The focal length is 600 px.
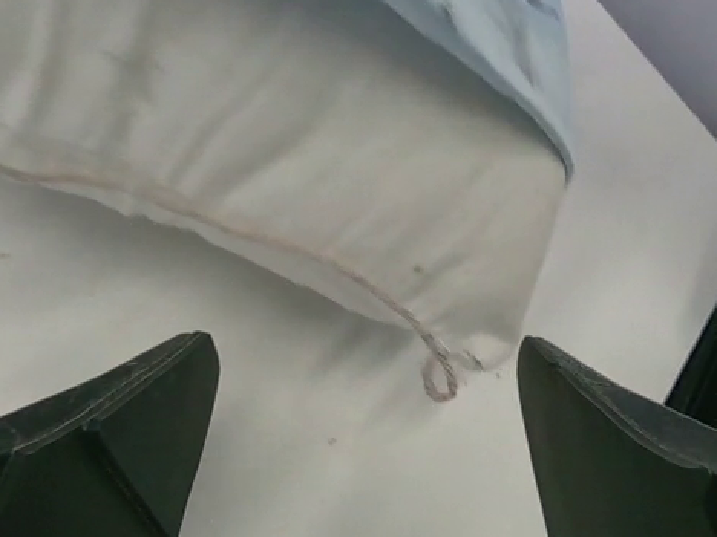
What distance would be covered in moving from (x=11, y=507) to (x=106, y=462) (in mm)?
23

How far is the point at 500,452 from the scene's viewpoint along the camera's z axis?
0.327 m

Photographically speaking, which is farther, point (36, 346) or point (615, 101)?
point (615, 101)

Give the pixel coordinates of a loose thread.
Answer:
[435,372]

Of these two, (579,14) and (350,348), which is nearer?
(350,348)

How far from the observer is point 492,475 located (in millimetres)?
318

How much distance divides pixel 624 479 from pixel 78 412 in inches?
3.18

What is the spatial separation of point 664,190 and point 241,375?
0.412m

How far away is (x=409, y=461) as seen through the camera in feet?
0.988

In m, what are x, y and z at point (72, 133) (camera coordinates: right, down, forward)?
(-0.073, -0.035, 0.157)

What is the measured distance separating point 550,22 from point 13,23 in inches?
5.88

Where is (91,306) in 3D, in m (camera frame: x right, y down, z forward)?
(-0.117, 0.017, 0.266)

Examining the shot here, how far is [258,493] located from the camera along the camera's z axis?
0.264 meters

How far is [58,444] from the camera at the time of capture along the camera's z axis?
0.081 m

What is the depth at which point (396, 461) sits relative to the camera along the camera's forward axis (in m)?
0.298

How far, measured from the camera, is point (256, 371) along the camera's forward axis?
0.287m

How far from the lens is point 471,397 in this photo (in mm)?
333

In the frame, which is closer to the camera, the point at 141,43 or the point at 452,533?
the point at 141,43
